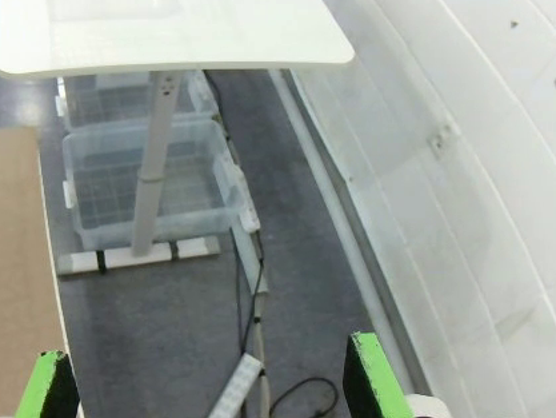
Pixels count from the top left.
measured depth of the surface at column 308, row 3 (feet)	2.8
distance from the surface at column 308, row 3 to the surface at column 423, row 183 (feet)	2.3
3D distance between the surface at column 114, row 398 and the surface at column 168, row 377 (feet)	0.5
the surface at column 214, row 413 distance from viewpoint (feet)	4.0
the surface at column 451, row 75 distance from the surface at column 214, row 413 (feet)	3.6
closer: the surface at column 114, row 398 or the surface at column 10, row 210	surface at column 10, row 210
